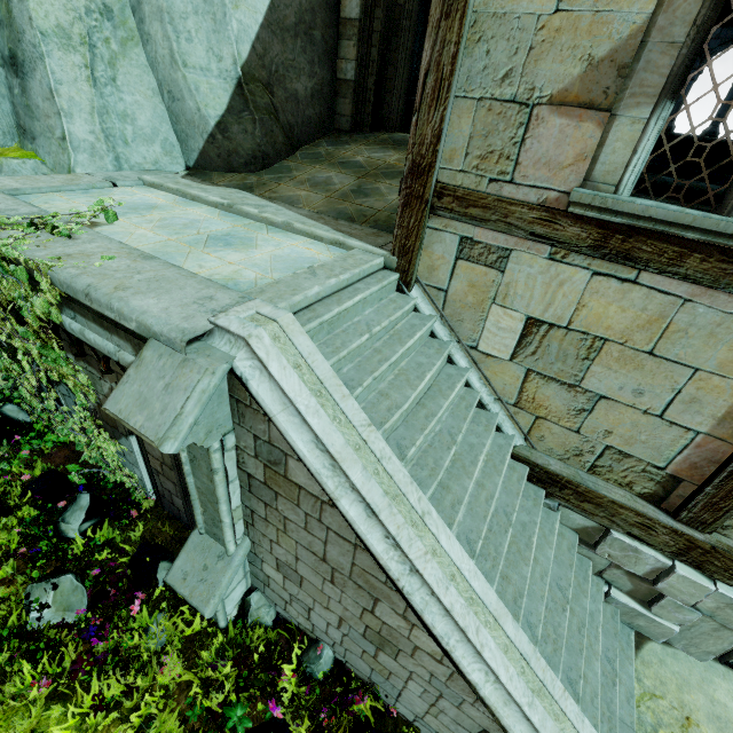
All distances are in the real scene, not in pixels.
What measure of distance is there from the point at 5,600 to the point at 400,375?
4960mm

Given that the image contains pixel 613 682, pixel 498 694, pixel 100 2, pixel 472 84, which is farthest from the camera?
pixel 100 2

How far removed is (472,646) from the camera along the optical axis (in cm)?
284

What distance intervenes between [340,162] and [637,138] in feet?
18.1

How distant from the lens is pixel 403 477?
2.99m

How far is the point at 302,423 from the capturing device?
267 cm

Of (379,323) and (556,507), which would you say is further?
(556,507)

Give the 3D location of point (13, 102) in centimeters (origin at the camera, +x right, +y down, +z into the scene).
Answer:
(-599, -447, 621)

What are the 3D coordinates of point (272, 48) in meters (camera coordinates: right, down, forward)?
(-1.70, -5.71, 6.58)

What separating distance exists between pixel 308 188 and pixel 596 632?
742 centimetres

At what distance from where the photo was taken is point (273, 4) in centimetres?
638

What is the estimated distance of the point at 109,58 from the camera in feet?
19.6

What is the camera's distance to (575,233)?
343 cm

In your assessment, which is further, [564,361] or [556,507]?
[556,507]

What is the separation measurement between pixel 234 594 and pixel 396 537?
269 centimetres

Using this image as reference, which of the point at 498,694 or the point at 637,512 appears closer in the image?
the point at 498,694

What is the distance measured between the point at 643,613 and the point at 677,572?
0.88m

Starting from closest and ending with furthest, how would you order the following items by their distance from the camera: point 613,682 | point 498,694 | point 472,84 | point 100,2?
point 498,694 → point 472,84 → point 613,682 → point 100,2

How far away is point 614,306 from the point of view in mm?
3562

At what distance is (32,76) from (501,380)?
833 cm

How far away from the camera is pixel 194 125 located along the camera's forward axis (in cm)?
646

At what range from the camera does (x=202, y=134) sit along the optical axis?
6.50 meters

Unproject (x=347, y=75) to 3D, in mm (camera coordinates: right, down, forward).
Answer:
(-415, -6394, 8039)
